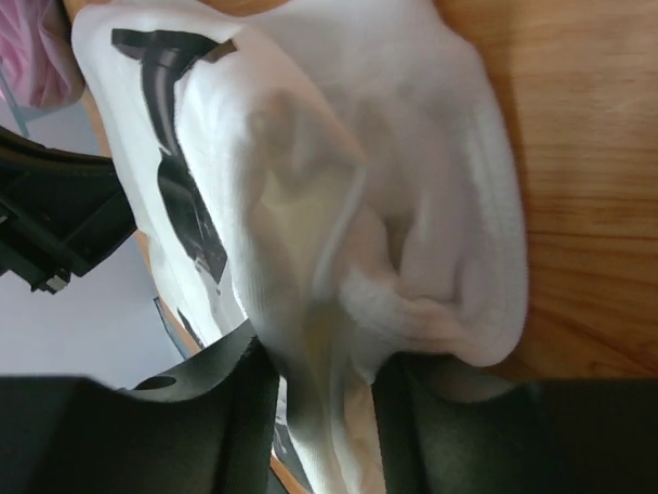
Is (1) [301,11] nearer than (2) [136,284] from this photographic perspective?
Yes

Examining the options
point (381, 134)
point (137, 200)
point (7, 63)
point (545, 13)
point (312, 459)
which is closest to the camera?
point (545, 13)

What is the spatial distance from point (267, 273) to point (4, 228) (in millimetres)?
211

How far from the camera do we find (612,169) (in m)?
0.07

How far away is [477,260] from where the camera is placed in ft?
0.30

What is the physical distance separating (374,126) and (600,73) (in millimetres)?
42

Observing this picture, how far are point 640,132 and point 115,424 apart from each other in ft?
0.27

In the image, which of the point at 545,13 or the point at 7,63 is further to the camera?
the point at 7,63

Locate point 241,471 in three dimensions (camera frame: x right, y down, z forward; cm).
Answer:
(-1.7, 4.3, 8.0)

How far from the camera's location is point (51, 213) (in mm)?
241

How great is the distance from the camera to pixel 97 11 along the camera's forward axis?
16.6cm

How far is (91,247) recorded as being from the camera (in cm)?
25.9

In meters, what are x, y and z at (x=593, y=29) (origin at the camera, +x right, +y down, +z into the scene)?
(0.041, -0.034, 0.065)

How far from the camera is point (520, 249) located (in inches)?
3.38

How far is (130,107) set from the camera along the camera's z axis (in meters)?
0.16

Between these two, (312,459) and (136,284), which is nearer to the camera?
(312,459)

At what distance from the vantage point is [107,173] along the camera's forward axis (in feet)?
0.83

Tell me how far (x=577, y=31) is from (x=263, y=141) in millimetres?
59

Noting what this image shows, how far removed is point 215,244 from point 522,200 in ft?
0.34

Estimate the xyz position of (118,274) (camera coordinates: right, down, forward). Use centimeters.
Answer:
(-37.3, 4.9, 73.9)

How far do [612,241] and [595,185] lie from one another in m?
0.01

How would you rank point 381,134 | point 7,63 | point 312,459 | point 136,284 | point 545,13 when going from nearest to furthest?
1. point 545,13
2. point 381,134
3. point 312,459
4. point 7,63
5. point 136,284

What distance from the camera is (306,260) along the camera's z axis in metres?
0.10
